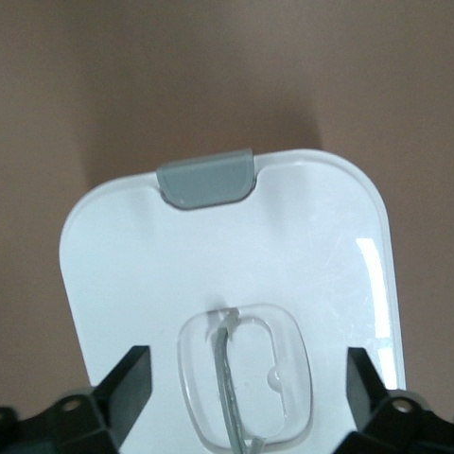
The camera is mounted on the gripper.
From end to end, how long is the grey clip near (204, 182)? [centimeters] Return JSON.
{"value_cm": 6.2}
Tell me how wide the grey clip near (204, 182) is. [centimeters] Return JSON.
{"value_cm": 3.2}
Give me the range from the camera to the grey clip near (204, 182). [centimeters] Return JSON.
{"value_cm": 23.9}
